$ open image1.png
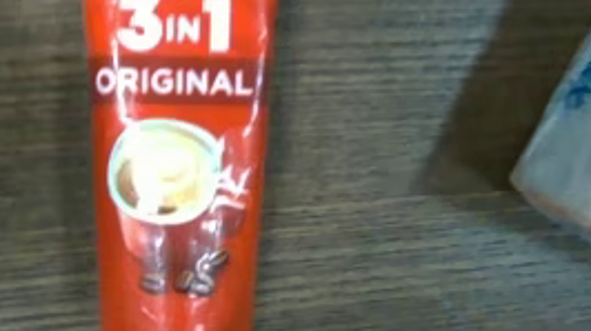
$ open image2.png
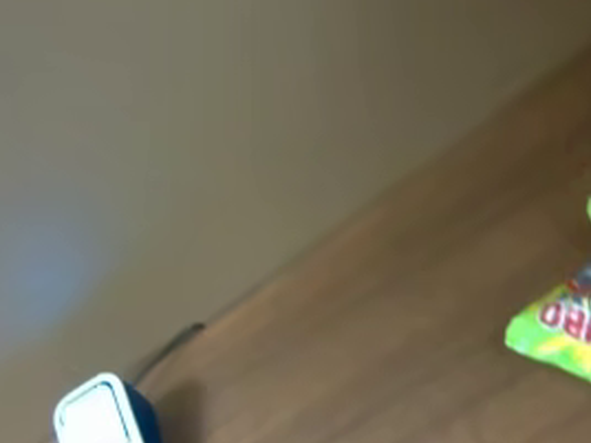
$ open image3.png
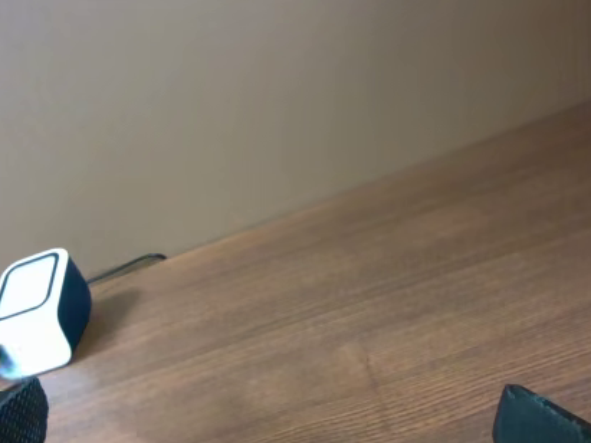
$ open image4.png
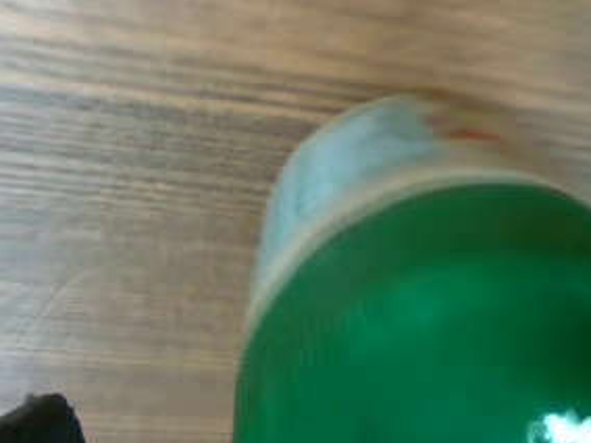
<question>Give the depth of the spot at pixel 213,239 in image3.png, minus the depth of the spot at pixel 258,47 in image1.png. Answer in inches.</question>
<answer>20.5</answer>
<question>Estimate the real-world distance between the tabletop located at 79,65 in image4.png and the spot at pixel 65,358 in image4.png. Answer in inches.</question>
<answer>2.8</answer>
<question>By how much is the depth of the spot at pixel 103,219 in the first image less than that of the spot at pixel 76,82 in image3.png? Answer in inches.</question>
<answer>16.2</answer>
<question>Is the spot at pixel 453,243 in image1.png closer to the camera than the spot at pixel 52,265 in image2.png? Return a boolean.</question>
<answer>true</answer>
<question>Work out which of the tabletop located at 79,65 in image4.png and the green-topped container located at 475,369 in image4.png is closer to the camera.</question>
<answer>green-topped container</answer>
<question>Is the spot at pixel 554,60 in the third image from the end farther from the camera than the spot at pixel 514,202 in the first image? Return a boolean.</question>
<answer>true</answer>
